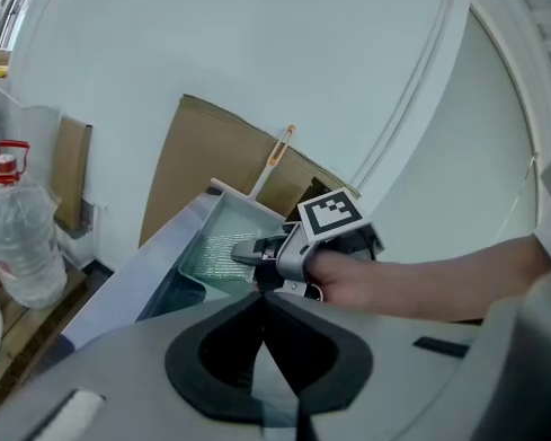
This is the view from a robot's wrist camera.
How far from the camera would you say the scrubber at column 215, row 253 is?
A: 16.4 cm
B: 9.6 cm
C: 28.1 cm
C
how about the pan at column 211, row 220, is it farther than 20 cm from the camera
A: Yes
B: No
A
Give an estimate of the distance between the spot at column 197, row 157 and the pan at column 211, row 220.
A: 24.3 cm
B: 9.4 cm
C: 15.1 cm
A
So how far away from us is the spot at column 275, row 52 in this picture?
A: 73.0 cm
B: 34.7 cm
B
